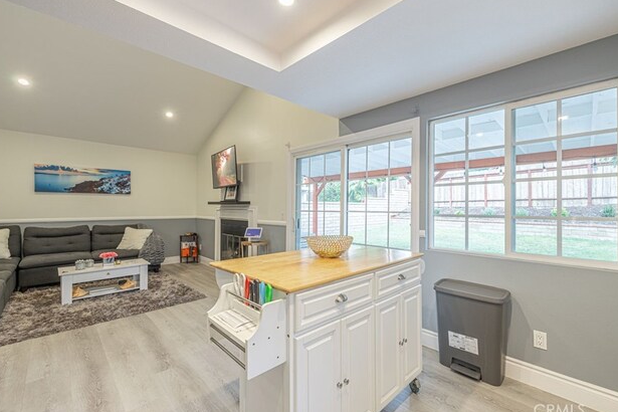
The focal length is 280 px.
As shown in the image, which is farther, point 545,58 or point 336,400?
point 545,58

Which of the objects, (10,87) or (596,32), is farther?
(10,87)

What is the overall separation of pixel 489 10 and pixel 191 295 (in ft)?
14.1

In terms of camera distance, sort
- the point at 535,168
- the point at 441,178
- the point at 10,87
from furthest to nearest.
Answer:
the point at 10,87 → the point at 441,178 → the point at 535,168

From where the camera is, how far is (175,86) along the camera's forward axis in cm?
472

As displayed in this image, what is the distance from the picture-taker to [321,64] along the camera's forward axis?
2159 mm

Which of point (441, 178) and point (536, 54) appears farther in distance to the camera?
point (441, 178)

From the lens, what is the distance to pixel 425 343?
2.66 m

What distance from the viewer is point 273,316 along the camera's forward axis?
3.92ft

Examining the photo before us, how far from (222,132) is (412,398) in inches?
211

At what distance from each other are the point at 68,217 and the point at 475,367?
21.6 ft

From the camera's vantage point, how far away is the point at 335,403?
1.40 m

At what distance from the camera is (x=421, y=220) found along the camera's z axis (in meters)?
2.69

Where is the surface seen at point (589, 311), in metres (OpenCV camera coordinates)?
(1.86, 0.70, 1.87)

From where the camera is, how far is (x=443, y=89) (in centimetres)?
256

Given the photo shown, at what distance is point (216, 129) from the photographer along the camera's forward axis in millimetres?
5956

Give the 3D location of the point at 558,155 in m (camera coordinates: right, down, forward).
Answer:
(1.81, -0.37, 2.05)

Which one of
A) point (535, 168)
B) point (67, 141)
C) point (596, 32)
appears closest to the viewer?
point (596, 32)

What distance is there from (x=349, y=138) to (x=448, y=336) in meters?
2.21

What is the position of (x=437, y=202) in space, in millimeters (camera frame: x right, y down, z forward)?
(1223, -33, 2679)

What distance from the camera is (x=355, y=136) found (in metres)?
3.23

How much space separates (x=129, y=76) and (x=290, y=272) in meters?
4.57

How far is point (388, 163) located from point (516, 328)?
179 centimetres
